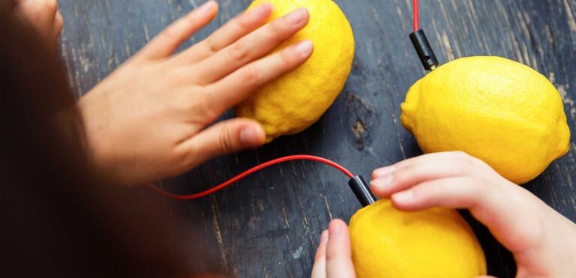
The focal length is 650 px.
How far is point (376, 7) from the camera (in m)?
0.395
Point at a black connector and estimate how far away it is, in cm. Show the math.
Pixel: (424, 50)
Edge pixels: (415, 31), (433, 70)
Span in the image = √((433 − 415)² + (70 − 31)²) = 43 px
True span ≈ 2.4 cm
Distance = focal length × true span / span in the image = 650 × 2.4 / 43 = 36.3 cm
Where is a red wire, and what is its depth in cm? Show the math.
Pixel: (250, 172)
Edge pixels: (158, 193), (340, 165)
Span in the image = √((340 − 158)² + (193 − 165)²) = 184 px
True span ≈ 10.5 cm
Distance = focal length × true span / span in the image = 650 × 10.5 / 184 = 37.1 cm
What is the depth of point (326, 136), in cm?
37.9
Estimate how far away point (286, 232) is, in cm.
37.0
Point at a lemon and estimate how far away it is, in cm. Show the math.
Pixel: (490, 115)
Edge pixels: (407, 94), (569, 136)
Span in the image = √((569 − 407)² + (136 − 94)²) = 167 px
True span ≈ 8.3 cm
Distance = focal length × true span / span in the image = 650 × 8.3 / 167 = 32.3 cm
